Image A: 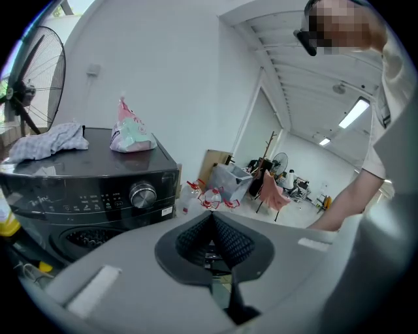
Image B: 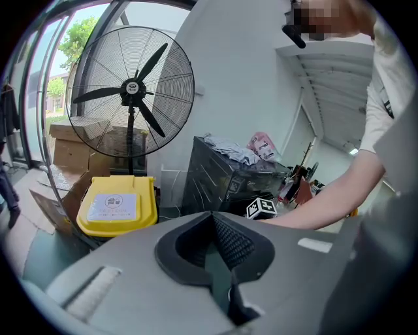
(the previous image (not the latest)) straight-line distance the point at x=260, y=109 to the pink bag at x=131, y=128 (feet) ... 8
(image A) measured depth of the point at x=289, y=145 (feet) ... 13
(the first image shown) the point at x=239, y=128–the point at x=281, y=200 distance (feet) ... 5
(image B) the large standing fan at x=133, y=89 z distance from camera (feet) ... 1
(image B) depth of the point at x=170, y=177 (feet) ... 3
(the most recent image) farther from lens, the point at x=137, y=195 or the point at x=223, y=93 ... point at x=223, y=93
